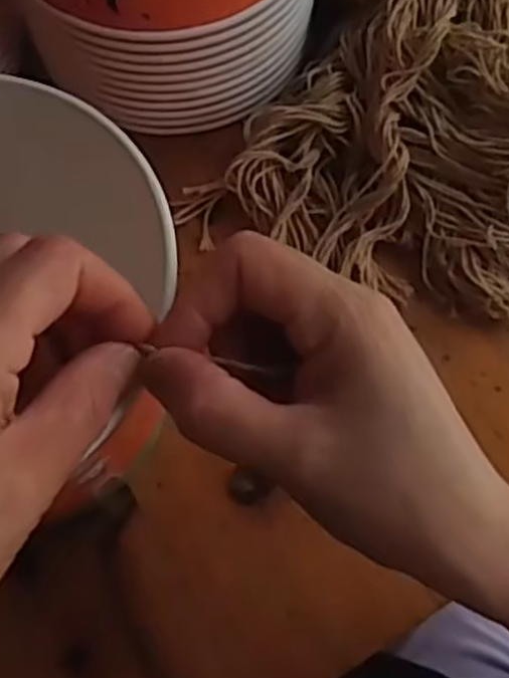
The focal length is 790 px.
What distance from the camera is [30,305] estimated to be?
0.667 ft

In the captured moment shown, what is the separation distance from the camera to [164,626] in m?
0.359

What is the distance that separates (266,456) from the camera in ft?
0.740

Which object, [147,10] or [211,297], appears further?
[147,10]

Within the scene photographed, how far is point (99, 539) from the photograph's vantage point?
0.367 m

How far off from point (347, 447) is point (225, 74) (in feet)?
0.811

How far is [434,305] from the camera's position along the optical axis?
0.397 m

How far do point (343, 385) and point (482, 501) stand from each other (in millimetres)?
54

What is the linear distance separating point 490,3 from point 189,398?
29.1 cm

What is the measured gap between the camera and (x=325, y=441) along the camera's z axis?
224 millimetres

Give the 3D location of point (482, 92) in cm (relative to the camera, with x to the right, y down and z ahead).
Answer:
(11.5, -12.4, 37.7)

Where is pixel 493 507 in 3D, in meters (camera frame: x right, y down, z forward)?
(0.070, 0.048, 0.235)

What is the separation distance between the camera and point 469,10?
0.395 metres

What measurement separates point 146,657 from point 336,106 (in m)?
0.271

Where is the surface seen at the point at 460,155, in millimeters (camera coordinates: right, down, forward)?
(104, -93, 381)

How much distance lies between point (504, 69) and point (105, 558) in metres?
0.298

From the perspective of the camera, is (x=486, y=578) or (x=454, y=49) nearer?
(x=486, y=578)

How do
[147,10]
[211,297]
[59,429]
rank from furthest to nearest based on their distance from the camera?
[147,10] → [211,297] → [59,429]

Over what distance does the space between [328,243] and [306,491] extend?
195 millimetres

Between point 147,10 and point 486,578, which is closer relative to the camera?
point 486,578

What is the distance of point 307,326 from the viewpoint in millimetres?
229

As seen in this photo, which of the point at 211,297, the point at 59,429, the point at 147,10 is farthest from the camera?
the point at 147,10

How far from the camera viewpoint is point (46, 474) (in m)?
0.208
